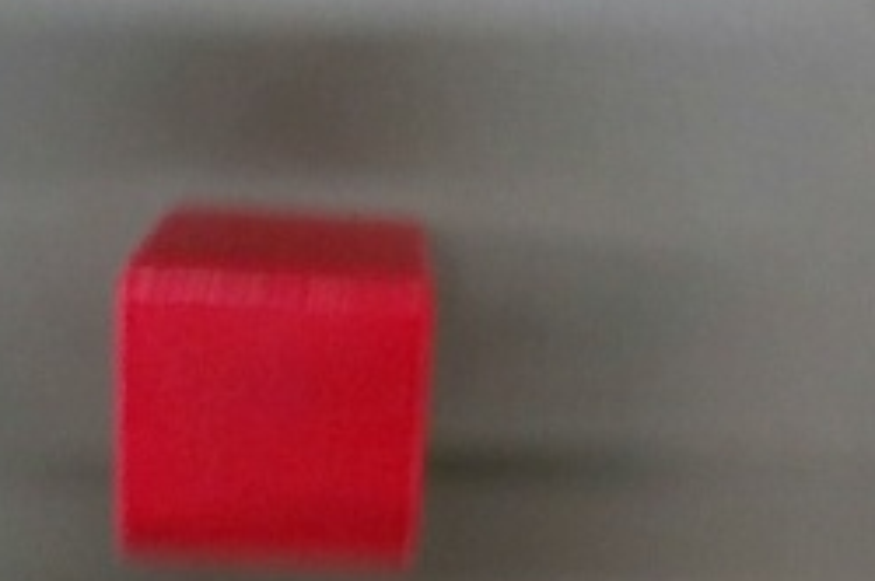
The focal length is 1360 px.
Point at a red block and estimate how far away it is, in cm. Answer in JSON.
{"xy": [278, 383], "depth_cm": 20.6}
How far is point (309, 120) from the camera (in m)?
0.254
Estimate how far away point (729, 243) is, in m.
0.268
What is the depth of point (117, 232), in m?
0.256
